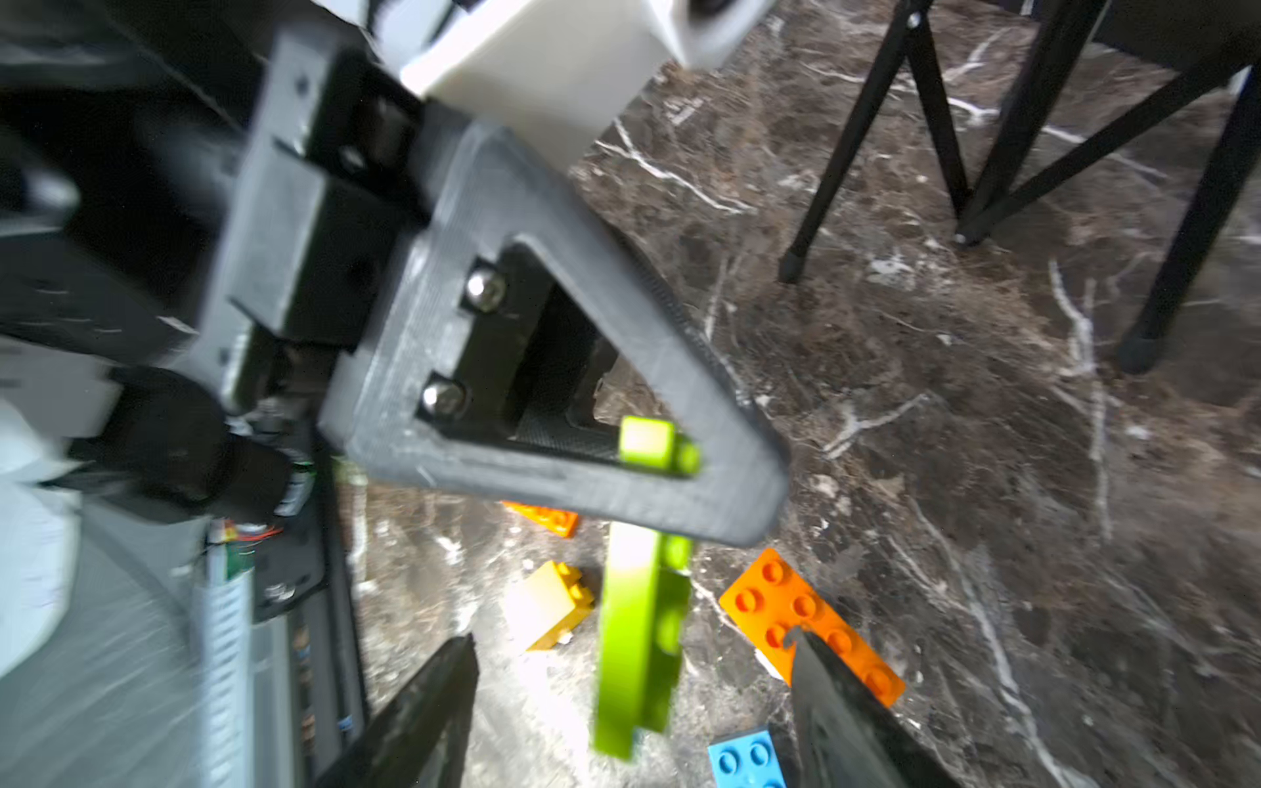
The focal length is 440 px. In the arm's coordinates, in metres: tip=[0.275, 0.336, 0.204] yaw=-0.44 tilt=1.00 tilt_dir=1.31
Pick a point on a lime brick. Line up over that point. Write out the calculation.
Lime brick: pixel (638, 635)
Going straight down, the gripper lands at: (627, 657)
Offset right in the picture ≈ 0.005 m
Offset up in the picture ≈ 0.003 m
Picture right, in the arm's axes = (cos(yaw), sin(yaw)) = (cos(-0.44), sin(-0.44)) = (0.905, -0.426)
Picture up, in the arm's axes = (-sin(yaw), cos(yaw)) = (0.426, 0.905)
Move = offset right * picture right + offset up * picture up = 0.005 * (0.905, -0.426) + 0.003 * (0.426, 0.905) = (0.006, 0.001) m
Target = tip + move = (0.275, 0.336) + (0.006, 0.001) = (0.281, 0.337) m
Length of the move = sqrt(0.006^2 + 0.001^2) = 0.006 m
Lined up before the move (within 0.02 m)? 0.006 < 0.02, so yes
